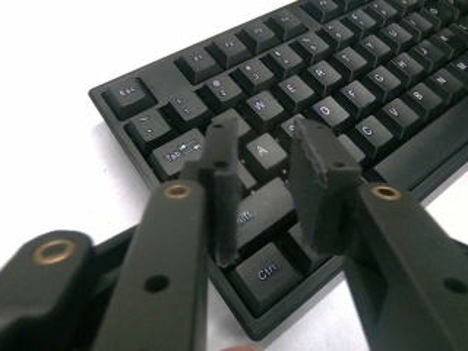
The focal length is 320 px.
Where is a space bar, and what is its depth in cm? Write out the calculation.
Location: (420, 157)
Endpoints: (440, 116), (462, 145)
Size in the image = sqrt((462 - 440)**2 + (145 - 116)**2) = 36 px
True size ~ 1.7 cm
Depth = focal length * true size / size in the image = 320 * 1.7 / 36 = 15.1 cm
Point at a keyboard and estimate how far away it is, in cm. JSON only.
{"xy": [417, 73], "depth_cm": 16.0}
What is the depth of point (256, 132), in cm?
14.1
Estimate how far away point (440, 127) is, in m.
0.148
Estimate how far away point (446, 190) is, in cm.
15.2
